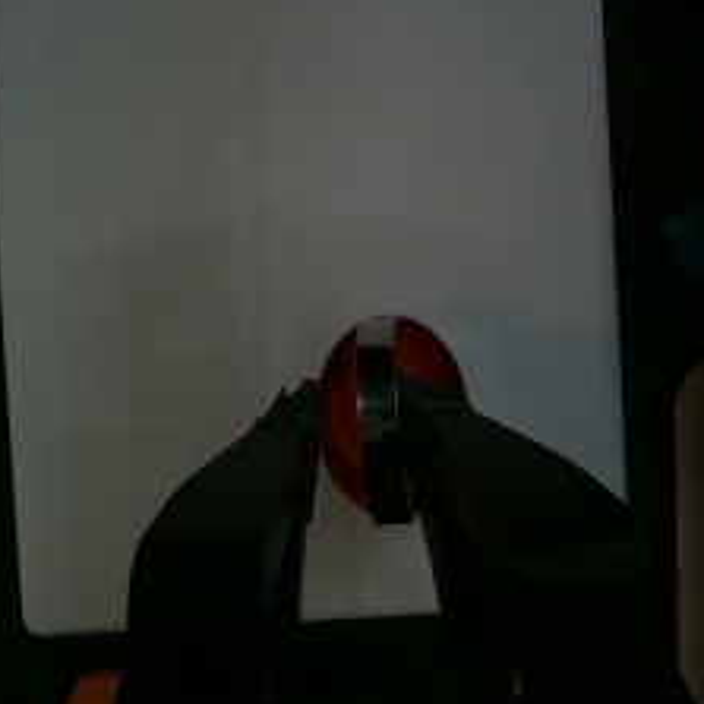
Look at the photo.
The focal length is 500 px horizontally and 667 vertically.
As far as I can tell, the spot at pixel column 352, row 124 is 190 millimetres from the camera.
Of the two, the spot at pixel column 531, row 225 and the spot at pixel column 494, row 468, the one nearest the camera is the spot at pixel column 494, row 468.
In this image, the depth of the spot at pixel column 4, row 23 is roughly 190 millimetres.
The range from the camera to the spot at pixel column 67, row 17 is 190 millimetres.
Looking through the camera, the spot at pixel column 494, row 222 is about 192 millimetres away.
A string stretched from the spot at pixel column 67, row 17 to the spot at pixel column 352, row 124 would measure 119 millimetres.
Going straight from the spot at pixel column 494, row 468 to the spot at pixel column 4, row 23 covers 225 millimetres.
